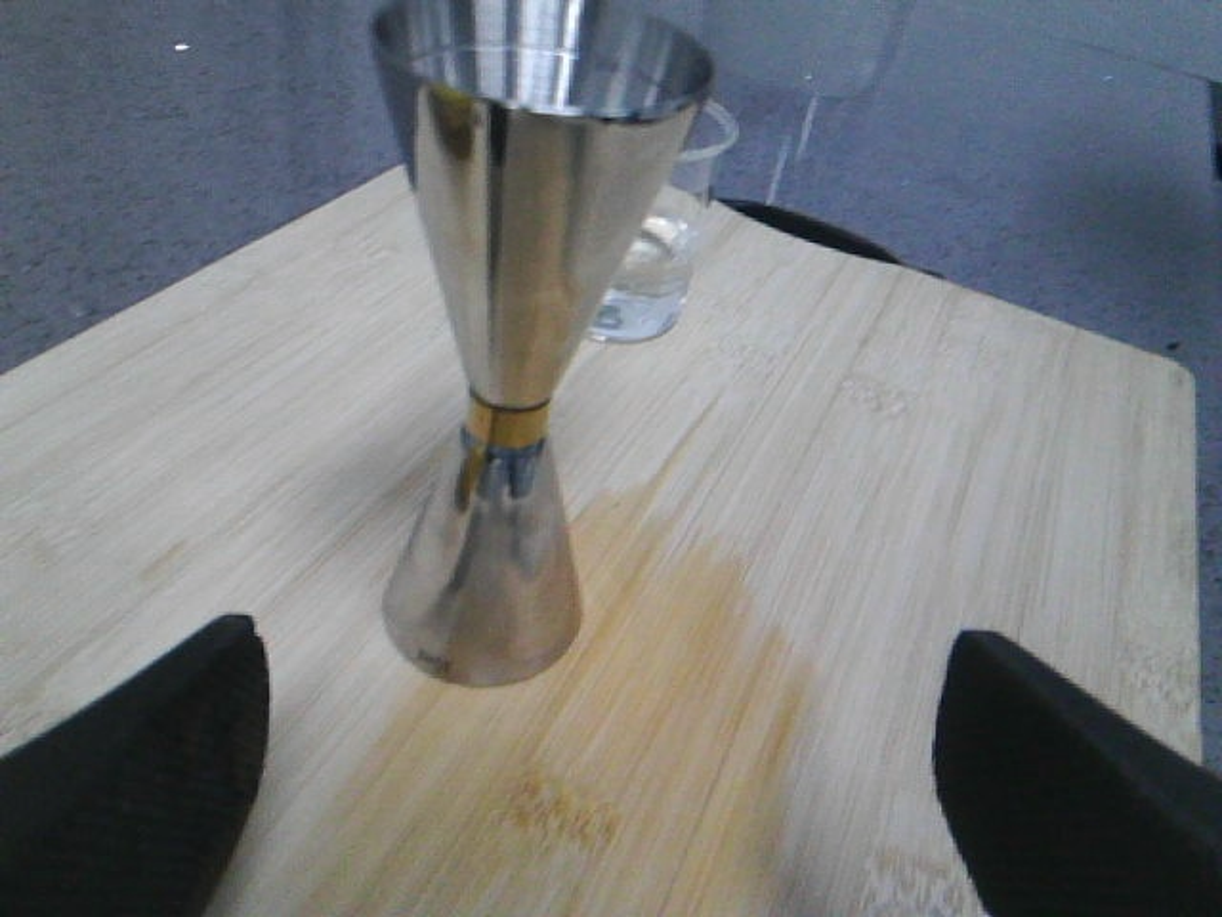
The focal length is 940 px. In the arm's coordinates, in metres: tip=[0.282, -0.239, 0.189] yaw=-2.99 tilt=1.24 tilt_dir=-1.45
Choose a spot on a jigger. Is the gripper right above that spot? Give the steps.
Jigger: pixel (541, 113)
Where the gripper would land: (565, 901)
Gap right in the image ~ -0.015 m
Gap up in the image ~ 0.039 m
Image right, in the arm's axes = (cos(yaw), sin(yaw)) = (cos(-2.99), sin(-2.99)) = (-0.989, -0.151)
Image up, in the arm's axes = (-sin(yaw), cos(yaw)) = (0.151, -0.989)
Move = gap right * image right + gap up * image up = -0.015 * (-0.989, -0.151) + 0.039 * (0.151, -0.989) = (0.021, -0.036) m
New position = tip + move = (0.282, -0.239) + (0.021, -0.036) = (0.303, -0.275) m
Distance to move = sqrt(0.021**2 + (-0.036)**2) = 0.042 m
Lined up (within 0.02 m)? 0.042 >= 0.02, so no
